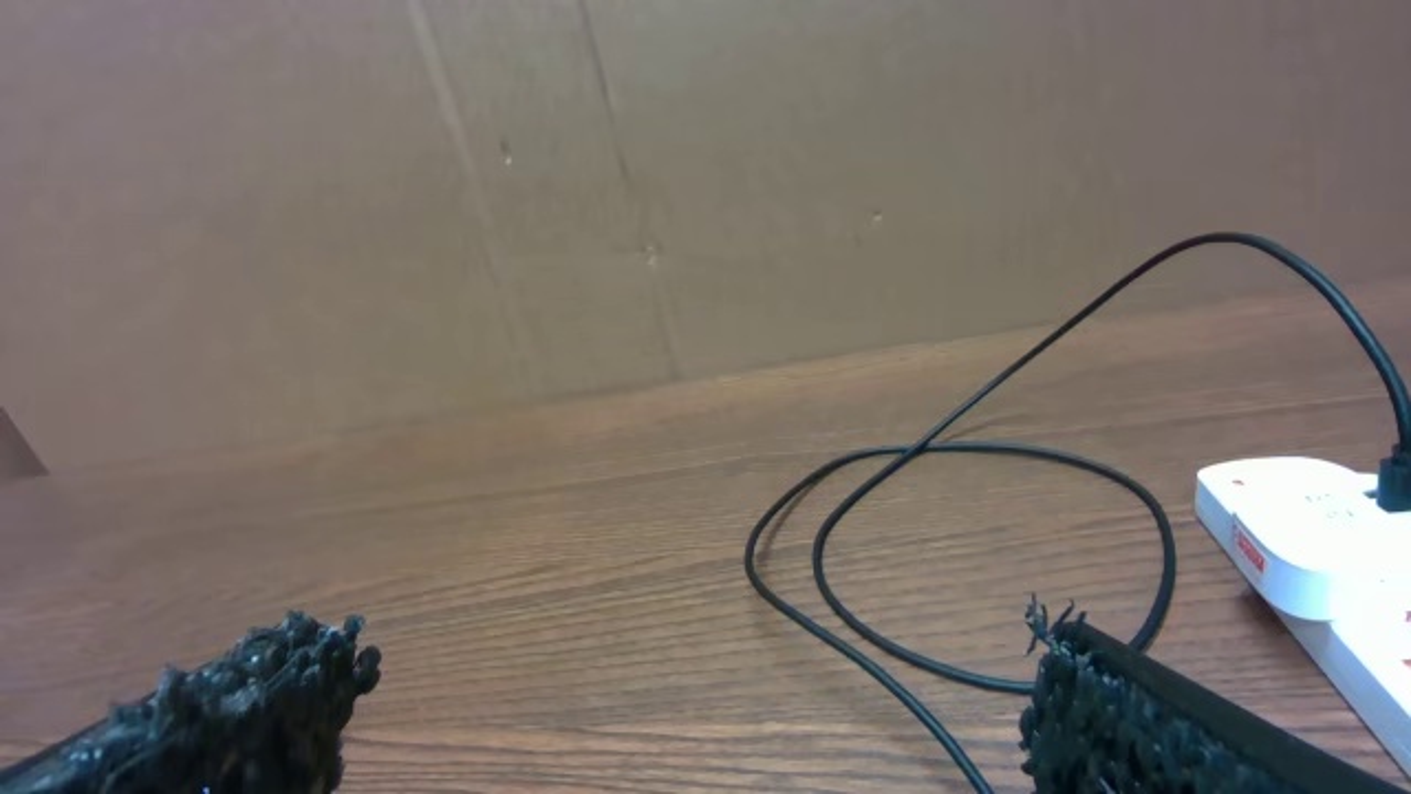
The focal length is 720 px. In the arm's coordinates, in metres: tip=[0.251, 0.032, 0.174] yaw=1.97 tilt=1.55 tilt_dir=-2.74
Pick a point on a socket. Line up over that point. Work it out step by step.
Socket: at (1301, 519)
Going straight down, the gripper lands: below the picture
Gap right in the picture ≈ 0.199 m
Gap up in the picture ≈ 0.150 m
Picture right, in the arm's axes = (cos(yaw), sin(yaw)) = (cos(1.97), sin(1.97)) = (-0.389, 0.921)
Picture up, in the arm's axes = (-sin(yaw), cos(yaw)) = (-0.921, -0.389)
Move = gap right × picture right + gap up × picture up = 0.199 × (-0.389, 0.921) + 0.150 × (-0.921, -0.389) = (-0.216, 0.125) m
Goal = tip + move = (0.251, 0.032) + (-0.216, 0.125) = (0.035, 0.157) m
Length of the move = √((-0.216)² + 0.125²) = 0.250 m
Lined up to begin with (within 0.02 m)? 0.250 ≥ 0.02, so no
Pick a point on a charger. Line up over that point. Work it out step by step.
Charger: at (916, 448)
Going straight down, the gripper lands: below the picture
Gap right in the picture ≈ 0.097 m
Gap up in the picture ≈ 0.330 m
Picture right, in the arm's axes = (cos(yaw), sin(yaw)) = (cos(1.97), sin(1.97)) = (-0.389, 0.921)
Picture up, in the arm's axes = (-sin(yaw), cos(yaw)) = (-0.921, -0.389)
Move = gap right × picture right + gap up × picture up = 0.097 × (-0.389, 0.921) + 0.330 × (-0.921, -0.389) = (-0.342, -0.039) m
Goal = tip + move = (0.251, 0.032) + (-0.342, -0.039) = (-0.091, -0.007) m
Length of the move = √((-0.342)² + (-0.039)²) = 0.344 m
Lined up to begin with (within 0.02 m)? 0.344 ≥ 0.02, so no
